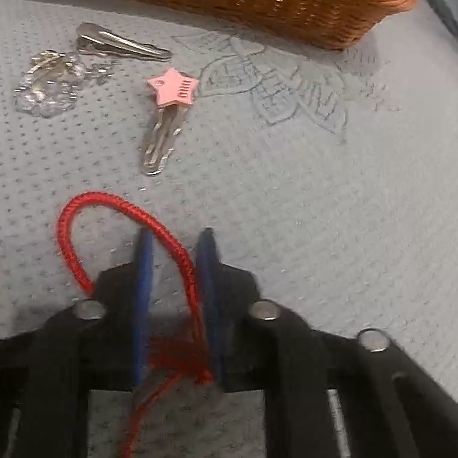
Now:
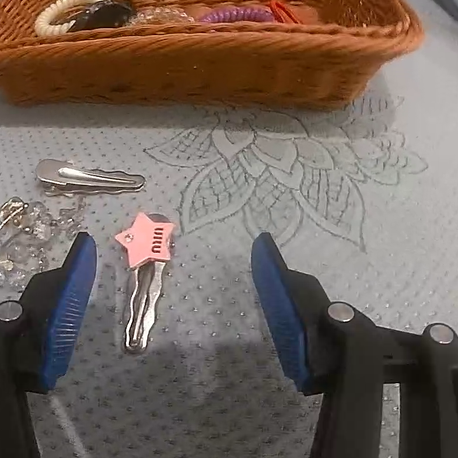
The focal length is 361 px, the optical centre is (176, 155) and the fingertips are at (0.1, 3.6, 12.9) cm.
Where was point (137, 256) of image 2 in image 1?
[165, 97]
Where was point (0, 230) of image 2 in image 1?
[34, 70]
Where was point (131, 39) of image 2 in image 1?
out of view
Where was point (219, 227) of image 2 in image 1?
[230, 97]
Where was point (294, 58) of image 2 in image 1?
out of view
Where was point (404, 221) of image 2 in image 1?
[378, 135]
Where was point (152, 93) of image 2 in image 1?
out of view
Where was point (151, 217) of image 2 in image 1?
[180, 73]
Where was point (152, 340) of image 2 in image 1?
[167, 166]
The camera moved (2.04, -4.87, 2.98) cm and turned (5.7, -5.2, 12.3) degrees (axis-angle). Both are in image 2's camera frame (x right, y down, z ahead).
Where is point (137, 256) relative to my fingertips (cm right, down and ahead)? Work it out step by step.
In image 1: (165, 97)
Lens distortion: small
Without the rotation = (165, 97) rotated by (-5.7, 5.2, -12.3) degrees = (189, 133)
Disparity in y = 133 - 256 = -123 px
Pixels from centre = 133 - 155 = -22 px
Depth = (focal length · move down - pixels from centre · move ahead) / disparity = (361 · (-4.87) - (-22) · 2.98) / (-123) = (-1758.07 - (-65.56)) / (-123) = -1692.51 / (-123) = 13.8 cm
Right of the camera ≈ -1.5 cm
Down from the camera ≈ 4.0 cm
Offset = (right, down, depth) - fingertips = (-1.5, 4.0, 13.8) - (0.1, 3.6, 12.9) = (-1.6, 0.4, 0.9) cm
Between the fingers? maybe
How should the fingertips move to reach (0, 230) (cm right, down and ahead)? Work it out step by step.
In image 1: (34, 70)
Lens distortion: too large to triangulate
Depth by eye ≈ 16.4 cm
Right of the camera ≈ -8.9 cm
Down from the camera ≈ 3.8 cm
Offset = (right, down, depth) - fingertips = (-8.9, 3.8, 16.4) - (0.1, 3.6, 12.9) = (-9.0, 0.2, 3.5) cm
Between the fingers? no
